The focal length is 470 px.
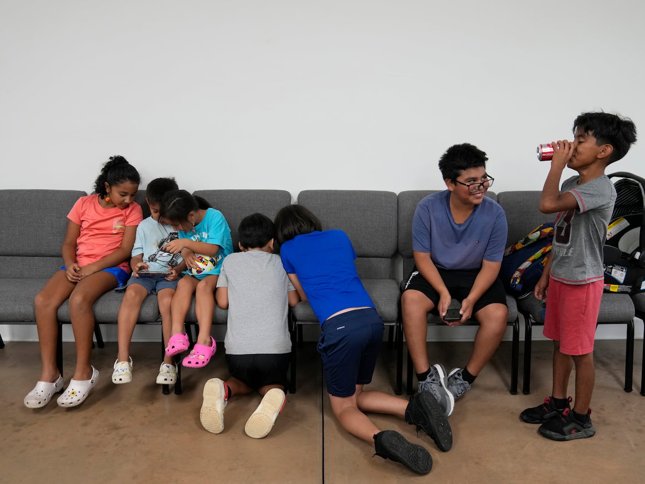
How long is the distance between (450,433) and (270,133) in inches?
74.1

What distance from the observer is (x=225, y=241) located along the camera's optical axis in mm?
2365

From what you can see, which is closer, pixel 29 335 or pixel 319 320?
pixel 319 320

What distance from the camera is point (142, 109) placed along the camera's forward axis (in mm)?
2769

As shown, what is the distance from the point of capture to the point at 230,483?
162cm

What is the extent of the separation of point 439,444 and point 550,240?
1.14 metres

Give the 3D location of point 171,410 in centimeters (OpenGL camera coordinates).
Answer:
(-67, -75, -211)

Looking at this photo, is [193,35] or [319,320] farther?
[193,35]

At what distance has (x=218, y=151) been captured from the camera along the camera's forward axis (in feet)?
9.19

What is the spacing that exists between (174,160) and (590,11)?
257cm

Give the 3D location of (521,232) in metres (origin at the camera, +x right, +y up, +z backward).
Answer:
(1.10, 0.05, -2.56)

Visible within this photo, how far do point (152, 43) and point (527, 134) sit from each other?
2.25m

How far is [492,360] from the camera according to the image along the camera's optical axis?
2.58 m

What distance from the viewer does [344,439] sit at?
6.08ft

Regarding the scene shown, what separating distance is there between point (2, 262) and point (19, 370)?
1.97 feet

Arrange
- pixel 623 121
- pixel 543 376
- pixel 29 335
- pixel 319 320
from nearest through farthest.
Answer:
pixel 623 121 → pixel 319 320 → pixel 543 376 → pixel 29 335

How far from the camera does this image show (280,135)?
2787 millimetres

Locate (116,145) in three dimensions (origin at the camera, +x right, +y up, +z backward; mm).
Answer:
(-1204, 566, -2796)

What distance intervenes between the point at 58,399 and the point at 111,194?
3.37 ft

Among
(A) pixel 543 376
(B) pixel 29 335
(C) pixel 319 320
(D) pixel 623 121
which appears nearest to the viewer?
(D) pixel 623 121

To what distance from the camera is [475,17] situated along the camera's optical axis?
2677mm

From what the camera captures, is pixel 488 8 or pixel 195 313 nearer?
pixel 195 313

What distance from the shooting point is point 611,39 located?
2.68m
